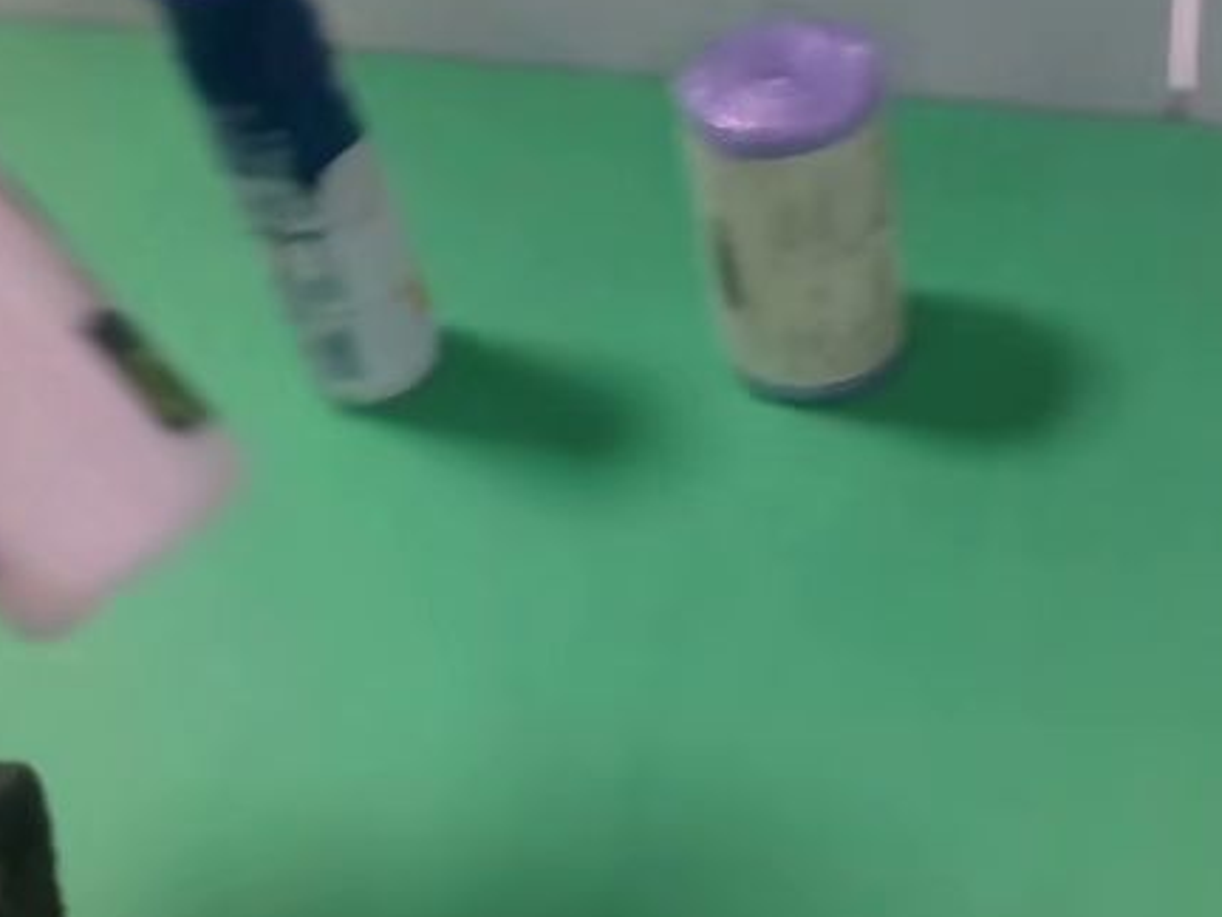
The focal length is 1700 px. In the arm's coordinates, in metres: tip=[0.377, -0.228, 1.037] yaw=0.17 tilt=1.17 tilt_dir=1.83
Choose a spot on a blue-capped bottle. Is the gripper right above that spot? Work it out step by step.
Blue-capped bottle: at (278, 148)
Spot straight below the gripper: below the picture
Offset right in the picture: about -0.151 m
Offset up in the picture: about 0.332 m
Picture right, in the arm's axes = (cos(yaw), sin(yaw)) = (cos(0.17), sin(0.17)) = (0.986, 0.169)
Picture up, in the arm's axes = (-sin(yaw), cos(yaw)) = (-0.169, 0.986)
Move = offset right * picture right + offset up * picture up = -0.151 * (0.986, 0.169) + 0.332 * (-0.169, 0.986) = (-0.205, 0.302) m
New position = tip + move = (0.377, -0.228) + (-0.205, 0.302) = (0.172, 0.074) m
Length of the move = sqrt((-0.205)^2 + 0.302^2) = 0.365 m
Lined up (within 0.02 m)? 0.365 >= 0.02, so no
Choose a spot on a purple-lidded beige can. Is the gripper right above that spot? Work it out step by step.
Purple-lidded beige can: at (793, 202)
Spot straight below the gripper: below the picture
Offset right in the picture: about -0.007 m
Offset up in the picture: about 0.318 m
Picture right, in the arm's axes = (cos(yaw), sin(yaw)) = (cos(0.17), sin(0.17)) = (0.986, 0.169)
Picture up, in the arm's axes = (-sin(yaw), cos(yaw)) = (-0.169, 0.986)
Move = offset right * picture right + offset up * picture up = -0.007 * (0.986, 0.169) + 0.318 * (-0.169, 0.986) = (-0.061, 0.312) m
New position = tip + move = (0.377, -0.228) + (-0.061, 0.312) = (0.316, 0.084) m
Length of the move = sqrt((-0.061)^2 + 0.312^2) = 0.318 m
Lined up (within 0.02 m)? 0.318 >= 0.02, so no
